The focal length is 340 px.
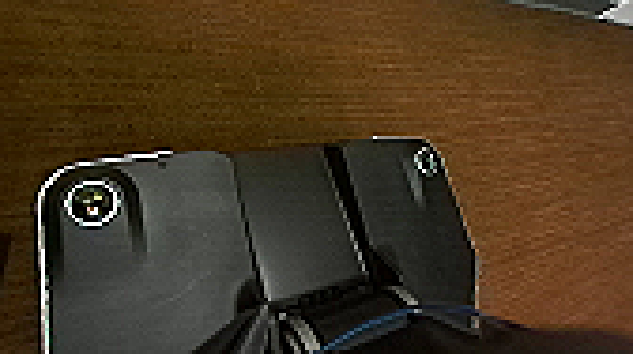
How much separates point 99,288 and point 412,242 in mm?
462

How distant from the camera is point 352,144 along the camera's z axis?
0.60 m

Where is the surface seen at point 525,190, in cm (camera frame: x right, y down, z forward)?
(62.8, 3.9, 102.4)

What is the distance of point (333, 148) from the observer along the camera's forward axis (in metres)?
0.61

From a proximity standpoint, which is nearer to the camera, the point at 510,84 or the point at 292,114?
the point at 292,114

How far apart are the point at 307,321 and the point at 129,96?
632 millimetres

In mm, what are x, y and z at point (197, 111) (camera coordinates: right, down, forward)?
(-274, -153, 791)

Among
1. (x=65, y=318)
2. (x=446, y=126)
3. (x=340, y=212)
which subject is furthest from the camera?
(x=446, y=126)

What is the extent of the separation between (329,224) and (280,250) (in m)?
0.10

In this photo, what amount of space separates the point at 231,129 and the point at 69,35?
15.51 inches

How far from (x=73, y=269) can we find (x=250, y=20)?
2.189 feet

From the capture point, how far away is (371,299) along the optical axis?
456 millimetres

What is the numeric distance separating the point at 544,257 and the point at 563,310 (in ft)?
0.54

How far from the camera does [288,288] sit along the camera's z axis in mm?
508

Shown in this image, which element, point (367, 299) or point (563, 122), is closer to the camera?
point (367, 299)

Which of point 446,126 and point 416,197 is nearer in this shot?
point 416,197

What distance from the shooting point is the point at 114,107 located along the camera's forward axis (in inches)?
28.83

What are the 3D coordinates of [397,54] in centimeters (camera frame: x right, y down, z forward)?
(24.0, -36.3, 101.1)

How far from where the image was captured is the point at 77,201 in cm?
40.6

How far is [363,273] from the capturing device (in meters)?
0.56

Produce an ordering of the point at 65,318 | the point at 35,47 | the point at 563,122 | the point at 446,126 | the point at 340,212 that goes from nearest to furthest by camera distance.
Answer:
the point at 65,318 < the point at 340,212 < the point at 35,47 < the point at 446,126 < the point at 563,122

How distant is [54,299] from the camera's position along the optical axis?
383 mm

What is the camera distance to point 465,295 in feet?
2.01
